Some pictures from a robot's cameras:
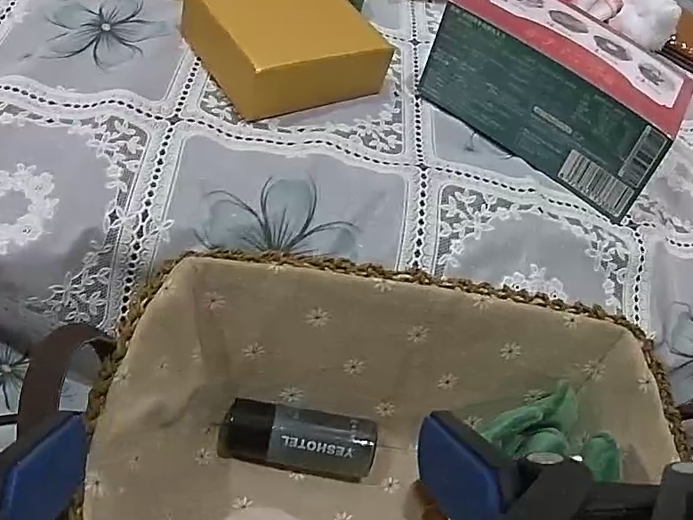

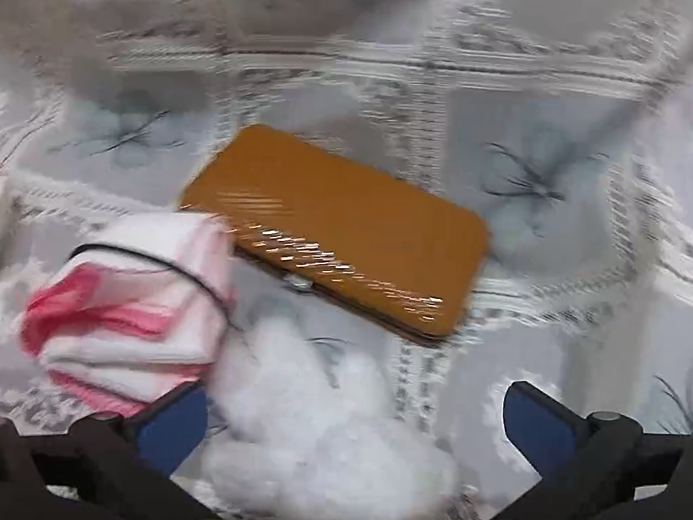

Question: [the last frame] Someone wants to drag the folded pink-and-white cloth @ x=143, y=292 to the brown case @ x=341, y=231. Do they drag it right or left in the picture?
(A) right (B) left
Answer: A

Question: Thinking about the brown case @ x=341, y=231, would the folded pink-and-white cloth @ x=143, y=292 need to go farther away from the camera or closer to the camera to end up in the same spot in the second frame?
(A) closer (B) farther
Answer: B

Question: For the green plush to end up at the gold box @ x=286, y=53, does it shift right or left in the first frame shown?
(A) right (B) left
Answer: B

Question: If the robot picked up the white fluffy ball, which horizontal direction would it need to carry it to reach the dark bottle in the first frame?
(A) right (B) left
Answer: B

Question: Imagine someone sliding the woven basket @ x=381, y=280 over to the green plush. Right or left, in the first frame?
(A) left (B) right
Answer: B

